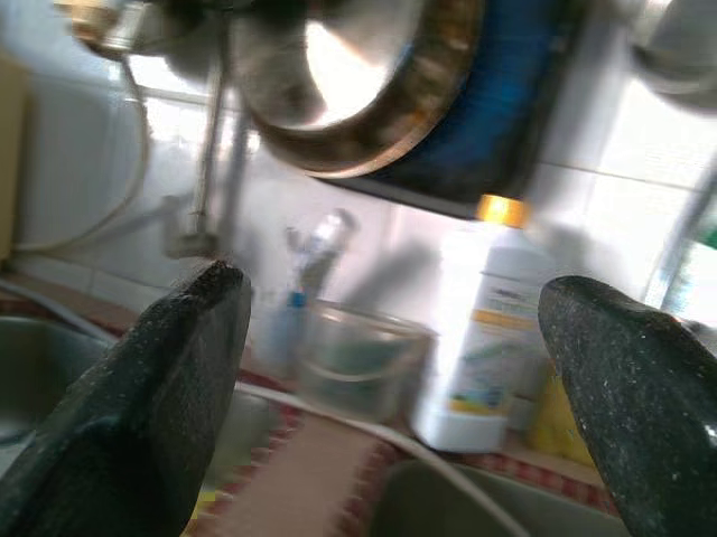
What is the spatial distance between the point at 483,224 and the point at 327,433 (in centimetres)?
23.0

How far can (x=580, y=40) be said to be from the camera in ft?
1.441

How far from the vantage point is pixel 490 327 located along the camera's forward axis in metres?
0.384

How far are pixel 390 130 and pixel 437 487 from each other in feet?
1.055

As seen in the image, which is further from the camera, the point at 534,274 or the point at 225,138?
the point at 225,138

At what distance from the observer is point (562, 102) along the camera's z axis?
0.448 meters

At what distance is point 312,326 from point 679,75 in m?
0.394

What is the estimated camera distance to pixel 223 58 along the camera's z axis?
0.500 metres

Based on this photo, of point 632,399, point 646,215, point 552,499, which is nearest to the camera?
point 632,399

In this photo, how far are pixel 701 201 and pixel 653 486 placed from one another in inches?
16.26

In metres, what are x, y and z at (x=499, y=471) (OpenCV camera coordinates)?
(0.124, 0.186, 0.398)

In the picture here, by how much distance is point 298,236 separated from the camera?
1.405 feet

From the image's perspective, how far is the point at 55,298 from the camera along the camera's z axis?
569mm

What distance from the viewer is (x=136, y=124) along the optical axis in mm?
572

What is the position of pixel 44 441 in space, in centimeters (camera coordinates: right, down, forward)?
(-3.7, 2.1, 5.3)

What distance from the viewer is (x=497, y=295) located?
381mm

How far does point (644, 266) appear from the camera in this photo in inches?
17.19

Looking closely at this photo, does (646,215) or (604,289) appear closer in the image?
(604,289)

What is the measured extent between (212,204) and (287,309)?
174 mm

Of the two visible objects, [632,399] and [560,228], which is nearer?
[632,399]

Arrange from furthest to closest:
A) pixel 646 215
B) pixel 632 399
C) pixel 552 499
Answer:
pixel 646 215 → pixel 552 499 → pixel 632 399

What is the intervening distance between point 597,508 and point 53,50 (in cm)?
81.2

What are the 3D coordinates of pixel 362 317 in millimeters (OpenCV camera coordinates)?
(3, 59, 487)
